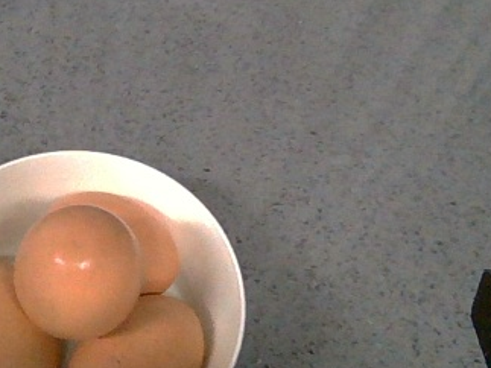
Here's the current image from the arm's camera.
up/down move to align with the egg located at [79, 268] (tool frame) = 0.051 meters down
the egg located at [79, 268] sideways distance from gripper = 0.035 meters to the left
